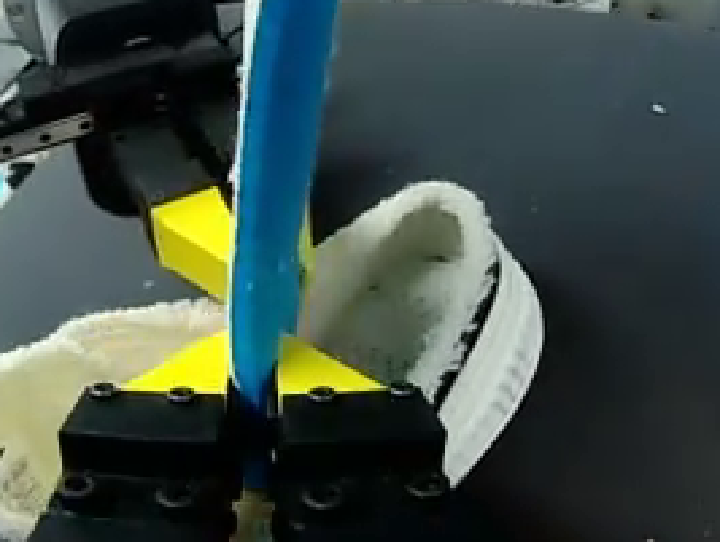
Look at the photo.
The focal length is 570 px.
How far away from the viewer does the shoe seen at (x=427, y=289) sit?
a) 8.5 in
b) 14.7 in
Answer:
a
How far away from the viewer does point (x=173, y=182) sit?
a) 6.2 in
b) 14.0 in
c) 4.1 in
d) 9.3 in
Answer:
a
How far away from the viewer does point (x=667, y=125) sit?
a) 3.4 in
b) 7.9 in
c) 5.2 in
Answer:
b
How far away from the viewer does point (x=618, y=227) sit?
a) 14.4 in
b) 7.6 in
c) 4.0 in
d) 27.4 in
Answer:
b
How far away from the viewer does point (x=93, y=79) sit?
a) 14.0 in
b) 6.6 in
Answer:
b
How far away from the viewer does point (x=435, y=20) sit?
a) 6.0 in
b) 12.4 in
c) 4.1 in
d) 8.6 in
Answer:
b
